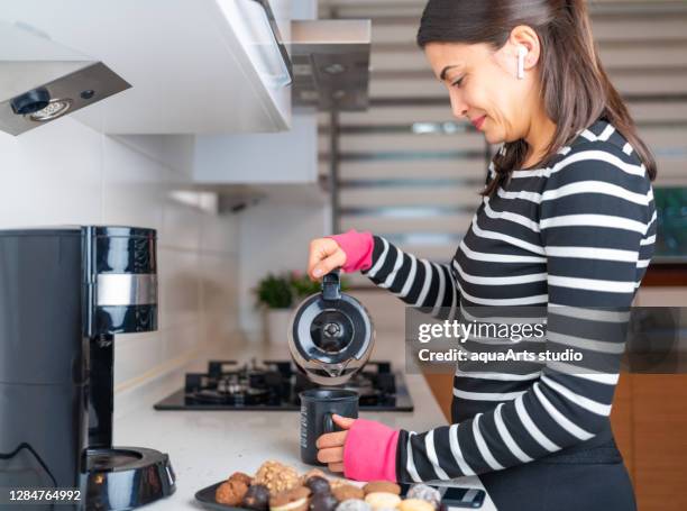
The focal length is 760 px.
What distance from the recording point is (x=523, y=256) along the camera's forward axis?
101 centimetres

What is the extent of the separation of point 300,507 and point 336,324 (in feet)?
1.02

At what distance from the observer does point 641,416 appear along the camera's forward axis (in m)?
2.31

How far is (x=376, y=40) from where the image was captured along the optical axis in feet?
10.8

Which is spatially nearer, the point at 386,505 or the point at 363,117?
the point at 386,505

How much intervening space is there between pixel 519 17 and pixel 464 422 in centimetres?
53

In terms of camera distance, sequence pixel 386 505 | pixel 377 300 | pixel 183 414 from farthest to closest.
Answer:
pixel 377 300, pixel 183 414, pixel 386 505

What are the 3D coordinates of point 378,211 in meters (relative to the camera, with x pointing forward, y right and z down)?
(3.33, 0.15, -0.19)

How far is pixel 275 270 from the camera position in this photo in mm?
3139

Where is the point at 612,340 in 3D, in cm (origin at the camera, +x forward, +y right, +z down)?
(92, 32, 10)

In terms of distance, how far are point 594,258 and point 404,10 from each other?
2.63 metres

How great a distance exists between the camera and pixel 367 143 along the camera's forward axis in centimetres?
331

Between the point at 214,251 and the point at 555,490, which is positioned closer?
the point at 555,490

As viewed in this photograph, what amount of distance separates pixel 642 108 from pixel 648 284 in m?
0.78

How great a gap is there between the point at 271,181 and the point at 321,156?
0.68 ft

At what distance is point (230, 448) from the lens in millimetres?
1176

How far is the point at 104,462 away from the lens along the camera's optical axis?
0.90 m

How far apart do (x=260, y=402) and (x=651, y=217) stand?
2.94 ft

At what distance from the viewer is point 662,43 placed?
3240 mm

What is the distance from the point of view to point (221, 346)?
8.69ft

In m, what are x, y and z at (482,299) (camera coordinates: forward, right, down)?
(1.08, 0.20, 0.06)

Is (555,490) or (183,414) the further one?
(183,414)

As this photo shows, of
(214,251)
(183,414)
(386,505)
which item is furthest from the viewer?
(214,251)
